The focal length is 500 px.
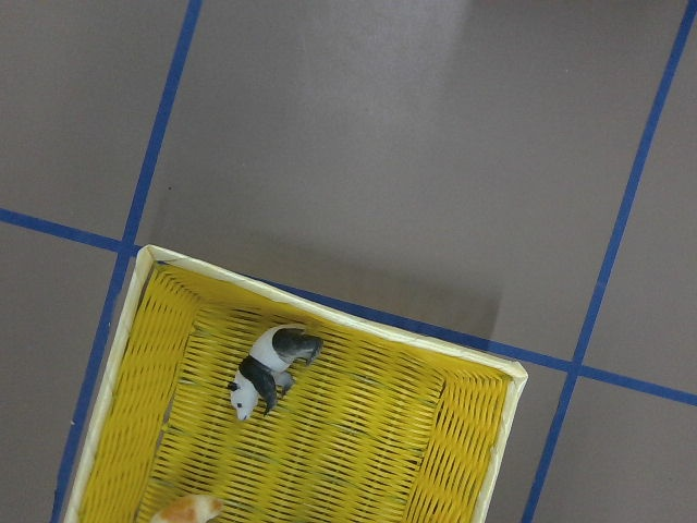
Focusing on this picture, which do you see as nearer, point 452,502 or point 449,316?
point 452,502

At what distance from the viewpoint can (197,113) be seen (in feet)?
1.33

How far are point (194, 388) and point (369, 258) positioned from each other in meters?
0.18

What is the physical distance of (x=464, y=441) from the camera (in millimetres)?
400

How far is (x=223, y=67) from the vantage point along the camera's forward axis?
15.98 inches

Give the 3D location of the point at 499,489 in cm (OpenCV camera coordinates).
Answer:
(13.6, 20.8, 45.4)

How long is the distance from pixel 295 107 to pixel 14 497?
0.40m

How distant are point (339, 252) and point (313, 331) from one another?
0.231 ft

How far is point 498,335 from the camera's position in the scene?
445 mm

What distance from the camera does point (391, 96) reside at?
0.42m

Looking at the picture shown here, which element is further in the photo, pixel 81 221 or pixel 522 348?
pixel 522 348

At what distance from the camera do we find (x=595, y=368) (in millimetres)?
456

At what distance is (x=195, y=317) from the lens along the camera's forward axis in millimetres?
408

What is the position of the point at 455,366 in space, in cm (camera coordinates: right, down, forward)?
(8.3, 8.3, 38.9)

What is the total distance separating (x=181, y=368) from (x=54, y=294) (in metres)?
0.12

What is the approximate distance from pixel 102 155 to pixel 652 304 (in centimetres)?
49.5

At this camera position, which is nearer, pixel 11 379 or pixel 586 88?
pixel 11 379

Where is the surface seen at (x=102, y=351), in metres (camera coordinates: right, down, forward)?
(-0.203, 0.076, 0.414)

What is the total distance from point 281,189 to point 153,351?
162 mm

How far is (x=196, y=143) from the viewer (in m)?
0.41

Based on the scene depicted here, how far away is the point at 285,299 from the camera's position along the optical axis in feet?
1.15
